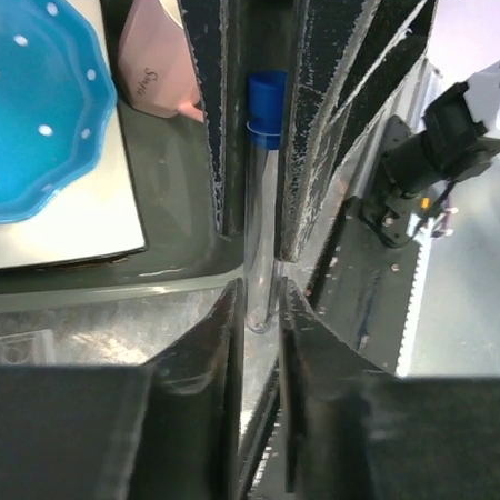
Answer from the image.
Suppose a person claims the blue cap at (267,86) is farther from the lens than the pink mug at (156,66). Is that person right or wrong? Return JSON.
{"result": "wrong"}
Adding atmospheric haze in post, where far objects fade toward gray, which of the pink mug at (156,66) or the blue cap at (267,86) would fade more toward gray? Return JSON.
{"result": "the pink mug"}
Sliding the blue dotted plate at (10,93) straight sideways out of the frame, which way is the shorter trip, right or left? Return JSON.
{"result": "left"}
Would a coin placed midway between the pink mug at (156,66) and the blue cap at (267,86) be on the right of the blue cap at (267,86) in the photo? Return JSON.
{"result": "no"}
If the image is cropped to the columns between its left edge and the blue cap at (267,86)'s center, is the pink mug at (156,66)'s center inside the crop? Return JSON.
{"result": "yes"}
